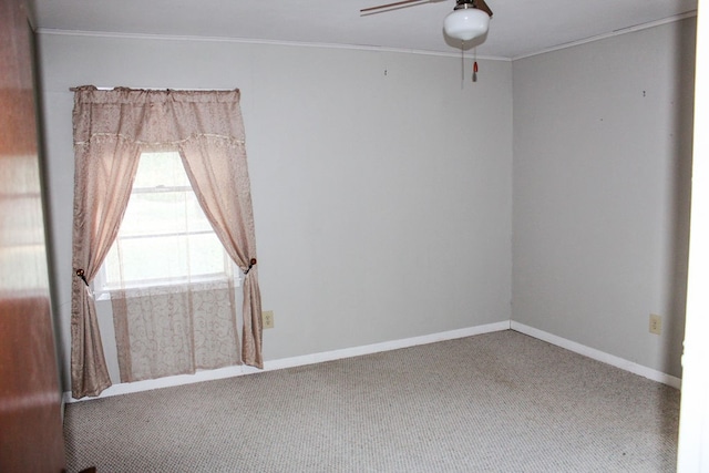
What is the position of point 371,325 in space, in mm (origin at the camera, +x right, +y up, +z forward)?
(135, -697, 4188)

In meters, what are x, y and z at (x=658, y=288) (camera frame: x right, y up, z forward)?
(1.98, -0.34, 3.47)

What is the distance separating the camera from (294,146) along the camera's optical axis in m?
3.82

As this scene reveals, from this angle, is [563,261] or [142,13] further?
[563,261]

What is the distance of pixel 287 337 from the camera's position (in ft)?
12.9

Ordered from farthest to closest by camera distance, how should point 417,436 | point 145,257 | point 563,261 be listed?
point 563,261
point 145,257
point 417,436

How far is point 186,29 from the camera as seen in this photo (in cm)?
331

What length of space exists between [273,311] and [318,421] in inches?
39.6

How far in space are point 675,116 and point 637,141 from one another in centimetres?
30

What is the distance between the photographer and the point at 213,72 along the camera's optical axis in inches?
140

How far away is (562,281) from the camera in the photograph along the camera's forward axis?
165 inches

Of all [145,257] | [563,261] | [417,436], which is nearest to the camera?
[417,436]

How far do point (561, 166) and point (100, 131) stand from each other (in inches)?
129

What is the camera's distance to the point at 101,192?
10.9 ft

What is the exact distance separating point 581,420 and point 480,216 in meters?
1.94

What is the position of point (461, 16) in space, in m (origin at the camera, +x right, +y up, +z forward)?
(0.45, 0.93, 2.24)

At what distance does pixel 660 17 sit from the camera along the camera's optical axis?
326 cm

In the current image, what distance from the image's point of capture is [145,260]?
139 inches

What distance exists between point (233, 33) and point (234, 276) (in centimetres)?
162

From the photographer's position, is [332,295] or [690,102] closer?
[690,102]

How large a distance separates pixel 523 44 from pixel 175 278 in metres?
3.03

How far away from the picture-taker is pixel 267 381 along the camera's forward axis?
369 cm
